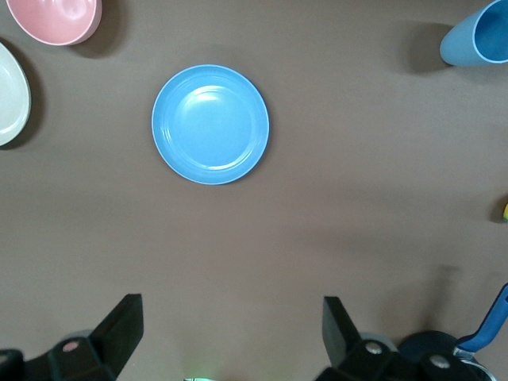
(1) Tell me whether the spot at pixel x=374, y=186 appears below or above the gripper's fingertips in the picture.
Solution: above
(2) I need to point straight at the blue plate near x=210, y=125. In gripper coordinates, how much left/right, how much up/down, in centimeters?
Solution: left: 6.4 centimeters, up: 13.2 centimeters
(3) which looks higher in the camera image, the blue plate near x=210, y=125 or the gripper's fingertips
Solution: the blue plate near x=210, y=125
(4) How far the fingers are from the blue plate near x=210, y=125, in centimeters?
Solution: 41.4 centimeters
